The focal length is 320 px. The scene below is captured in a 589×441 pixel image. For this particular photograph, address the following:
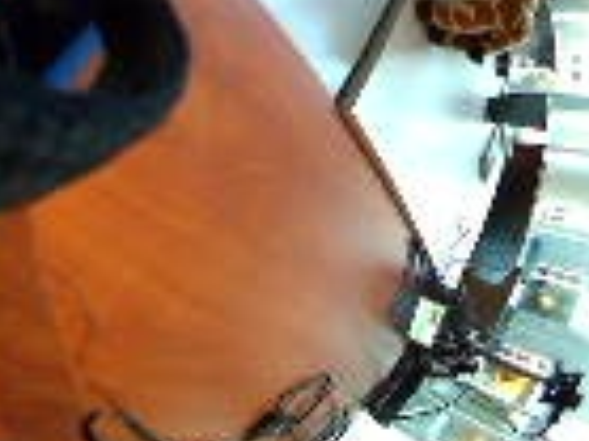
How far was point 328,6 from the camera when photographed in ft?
1.09

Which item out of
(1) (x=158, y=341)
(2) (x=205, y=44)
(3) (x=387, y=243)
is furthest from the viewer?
(3) (x=387, y=243)

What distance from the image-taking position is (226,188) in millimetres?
316

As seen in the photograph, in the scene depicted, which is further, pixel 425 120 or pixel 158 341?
pixel 425 120

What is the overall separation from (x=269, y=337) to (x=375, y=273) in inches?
8.85

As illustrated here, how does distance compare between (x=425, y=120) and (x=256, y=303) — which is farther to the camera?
(x=425, y=120)

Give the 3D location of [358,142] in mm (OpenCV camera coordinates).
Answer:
(87, -99, 437)

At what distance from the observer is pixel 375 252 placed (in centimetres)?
56.5

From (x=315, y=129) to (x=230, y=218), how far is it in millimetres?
143

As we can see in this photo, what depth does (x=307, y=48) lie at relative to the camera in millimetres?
330

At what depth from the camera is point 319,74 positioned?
1.164 feet

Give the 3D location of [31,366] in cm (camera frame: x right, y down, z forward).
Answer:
(-23.2, 17.1, 24.8)

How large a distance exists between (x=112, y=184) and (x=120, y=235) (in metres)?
0.05

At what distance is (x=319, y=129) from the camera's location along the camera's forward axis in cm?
38.0

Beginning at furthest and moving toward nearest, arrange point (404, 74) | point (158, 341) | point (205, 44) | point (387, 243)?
point (387, 243)
point (404, 74)
point (158, 341)
point (205, 44)

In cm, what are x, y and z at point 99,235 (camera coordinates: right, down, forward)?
(-16.0, 2.2, 24.5)

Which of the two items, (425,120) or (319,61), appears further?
(425,120)

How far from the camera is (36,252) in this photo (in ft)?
0.70

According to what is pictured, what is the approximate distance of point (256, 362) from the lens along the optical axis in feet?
1.52

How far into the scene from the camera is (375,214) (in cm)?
52.5

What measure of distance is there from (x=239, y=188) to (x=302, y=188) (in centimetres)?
9.2

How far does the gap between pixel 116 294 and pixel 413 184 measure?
46.5 cm

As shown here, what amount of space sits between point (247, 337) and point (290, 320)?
2.72 inches
